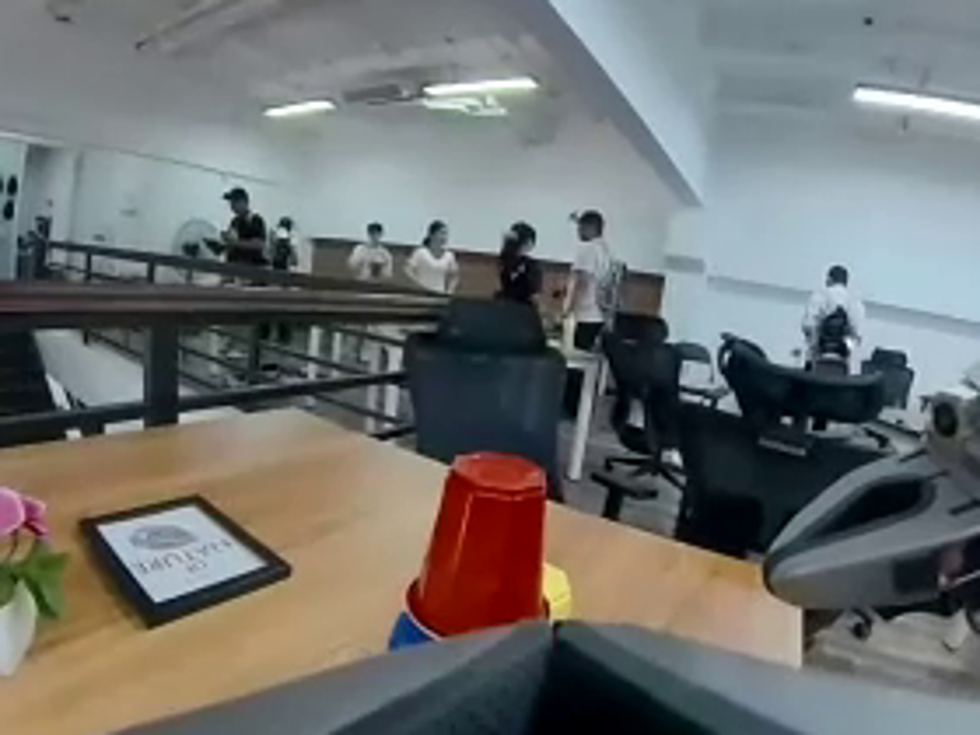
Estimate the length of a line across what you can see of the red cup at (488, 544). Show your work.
Physical size ≈ 5.0 cm
Edge pixels: (432, 544), (544, 544)
Apparent size = 544 - 432 = 112 px
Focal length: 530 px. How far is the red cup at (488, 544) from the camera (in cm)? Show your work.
Depth = focal length * physical size / apparent size = 530 * 5.0 / 112 = 23.7 cm
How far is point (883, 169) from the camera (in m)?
3.988
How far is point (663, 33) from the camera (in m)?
2.872
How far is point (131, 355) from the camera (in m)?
3.319
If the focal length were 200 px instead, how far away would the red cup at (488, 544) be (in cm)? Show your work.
Depth = focal length * physical size / apparent size = 200 * 5.0 / 112 = 8.9 cm
